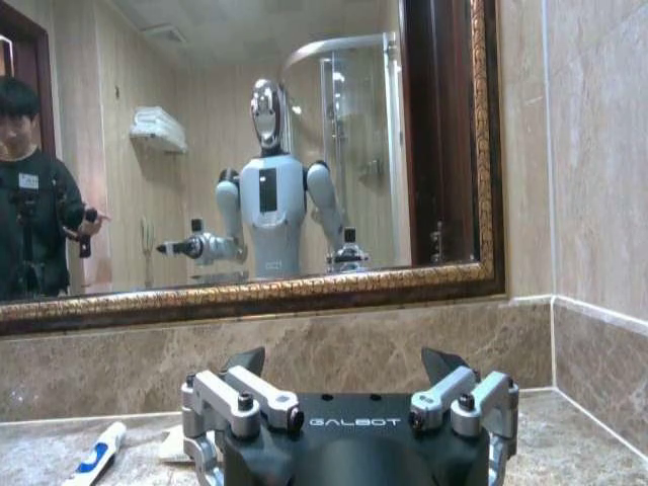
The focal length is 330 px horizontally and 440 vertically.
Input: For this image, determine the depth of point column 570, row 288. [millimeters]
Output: 528 millimeters
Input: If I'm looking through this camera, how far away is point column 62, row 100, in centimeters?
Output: 212.6 centimeters
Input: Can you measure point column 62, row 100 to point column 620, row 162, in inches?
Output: 109.4 inches
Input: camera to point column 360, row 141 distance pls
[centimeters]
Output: 238.7 centimeters
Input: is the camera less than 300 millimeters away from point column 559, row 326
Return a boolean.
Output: false
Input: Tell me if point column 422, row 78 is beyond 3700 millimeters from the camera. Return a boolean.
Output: false
